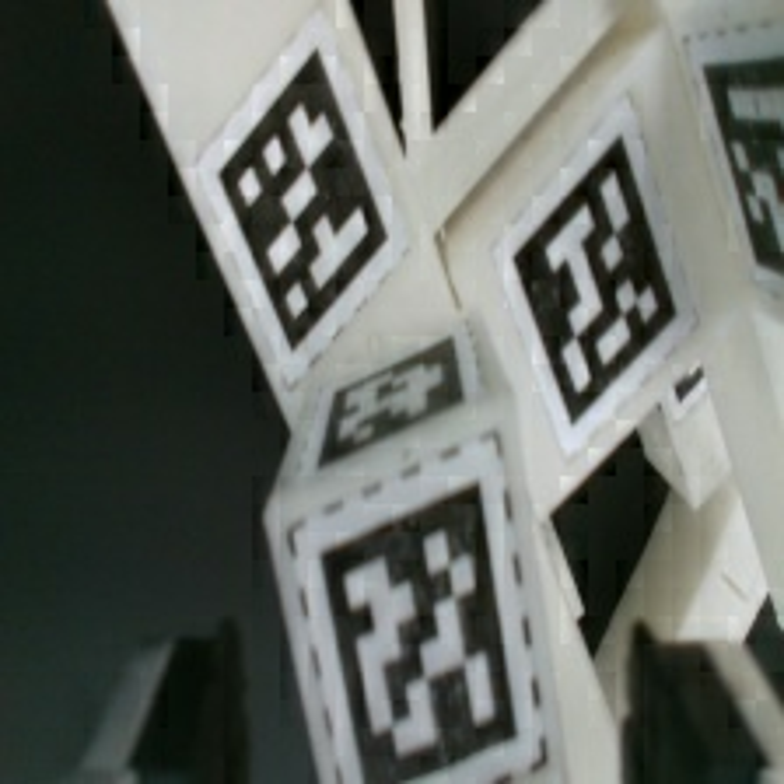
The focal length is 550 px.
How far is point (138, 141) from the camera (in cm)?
18.3
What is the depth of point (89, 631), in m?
0.213
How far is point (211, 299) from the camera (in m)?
0.192
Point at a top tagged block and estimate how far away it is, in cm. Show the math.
Position in the image: (299, 194)
Opposite edges: (222, 227), (384, 172)
Apparent size = sqrt((384 - 222)**2 + (227 - 172)**2) = 171 px
True size ~ 2.8 cm
Depth = focal length * true size / apparent size = 550 * 2.8 / 171 = 9.0 cm
